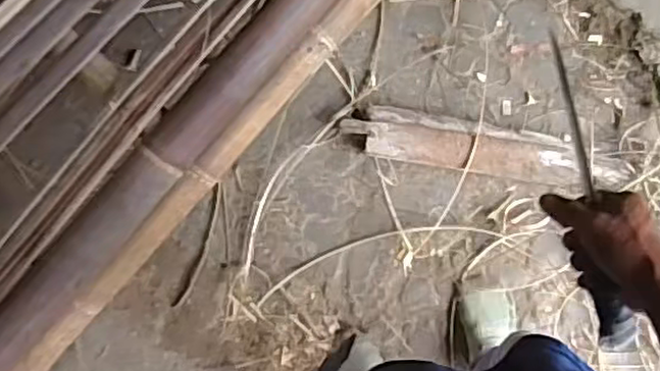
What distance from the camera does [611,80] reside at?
1.229m

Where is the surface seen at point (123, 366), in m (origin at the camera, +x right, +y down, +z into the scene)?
(-0.355, 0.327, 1.324)

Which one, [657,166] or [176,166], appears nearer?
[176,166]

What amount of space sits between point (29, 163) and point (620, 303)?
3.664 ft

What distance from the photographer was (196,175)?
114.3 cm

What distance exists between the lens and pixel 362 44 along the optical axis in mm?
1307

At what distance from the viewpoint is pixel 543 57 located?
1250 mm

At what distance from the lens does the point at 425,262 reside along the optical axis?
1263 mm

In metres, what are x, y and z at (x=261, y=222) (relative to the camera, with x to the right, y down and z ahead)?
(-0.114, 0.069, 1.303)

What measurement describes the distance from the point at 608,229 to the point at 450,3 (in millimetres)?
868

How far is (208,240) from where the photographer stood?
4.339 feet

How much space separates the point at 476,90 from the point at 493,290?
0.373m

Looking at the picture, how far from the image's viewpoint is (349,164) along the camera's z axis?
129.6cm

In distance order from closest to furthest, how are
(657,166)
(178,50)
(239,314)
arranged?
(178,50), (657,166), (239,314)

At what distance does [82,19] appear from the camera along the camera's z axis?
981mm

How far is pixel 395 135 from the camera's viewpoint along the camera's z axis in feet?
4.016

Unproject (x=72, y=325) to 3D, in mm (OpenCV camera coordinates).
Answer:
(-393, 225, 1192)

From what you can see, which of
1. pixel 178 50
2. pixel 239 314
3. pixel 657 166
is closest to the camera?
pixel 178 50

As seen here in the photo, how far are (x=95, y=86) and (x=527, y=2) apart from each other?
740 millimetres

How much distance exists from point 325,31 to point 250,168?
32.2cm

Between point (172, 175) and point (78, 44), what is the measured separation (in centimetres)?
20.0

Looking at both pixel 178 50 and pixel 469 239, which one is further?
pixel 469 239

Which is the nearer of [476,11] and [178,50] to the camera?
[178,50]
